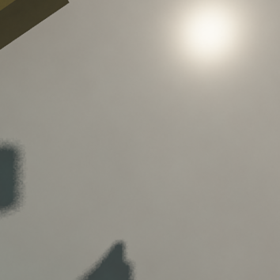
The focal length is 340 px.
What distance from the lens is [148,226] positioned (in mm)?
291

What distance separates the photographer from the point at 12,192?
28.4 centimetres

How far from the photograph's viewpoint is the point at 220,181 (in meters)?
0.285

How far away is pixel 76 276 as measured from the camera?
0.976ft

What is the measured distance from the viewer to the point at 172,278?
0.299m

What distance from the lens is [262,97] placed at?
27.4cm

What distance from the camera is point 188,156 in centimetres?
28.1

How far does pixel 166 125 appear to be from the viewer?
277 millimetres

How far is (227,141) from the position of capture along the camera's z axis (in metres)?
0.280
